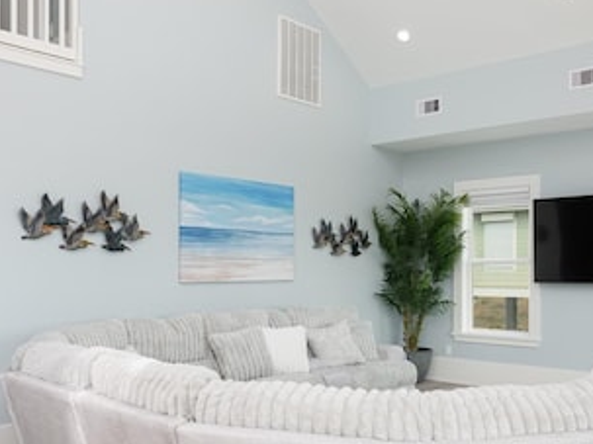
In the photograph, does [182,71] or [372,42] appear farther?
[372,42]

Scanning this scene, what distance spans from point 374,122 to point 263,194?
6.35 feet

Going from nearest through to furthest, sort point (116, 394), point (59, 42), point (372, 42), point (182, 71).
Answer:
point (116, 394) → point (59, 42) → point (182, 71) → point (372, 42)

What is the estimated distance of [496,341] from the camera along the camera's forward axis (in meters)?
6.94

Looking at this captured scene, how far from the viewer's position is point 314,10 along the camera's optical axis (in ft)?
22.7

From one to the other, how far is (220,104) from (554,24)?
3065 millimetres

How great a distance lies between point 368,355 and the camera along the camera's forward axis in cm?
580

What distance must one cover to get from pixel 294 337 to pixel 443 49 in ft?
11.0

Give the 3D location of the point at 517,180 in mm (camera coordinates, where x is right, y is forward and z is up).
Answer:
(2362, 6894, 429)

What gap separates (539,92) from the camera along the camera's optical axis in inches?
241

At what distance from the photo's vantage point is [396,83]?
725 cm

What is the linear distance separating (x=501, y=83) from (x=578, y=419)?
5044 mm

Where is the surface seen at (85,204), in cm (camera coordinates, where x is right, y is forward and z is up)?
(-155, 481, 12)

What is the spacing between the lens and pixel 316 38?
6916 mm

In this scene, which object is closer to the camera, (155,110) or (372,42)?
(155,110)

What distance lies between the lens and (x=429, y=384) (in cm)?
700

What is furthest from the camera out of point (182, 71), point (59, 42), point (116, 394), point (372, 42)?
point (372, 42)

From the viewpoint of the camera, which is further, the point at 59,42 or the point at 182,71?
the point at 182,71

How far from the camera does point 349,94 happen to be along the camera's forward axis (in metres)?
7.24

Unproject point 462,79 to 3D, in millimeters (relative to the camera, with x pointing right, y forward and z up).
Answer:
(1697, 6661, 1441)

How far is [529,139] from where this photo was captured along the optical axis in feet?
22.5

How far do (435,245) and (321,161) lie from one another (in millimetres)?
1586

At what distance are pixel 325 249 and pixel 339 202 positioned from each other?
55 cm
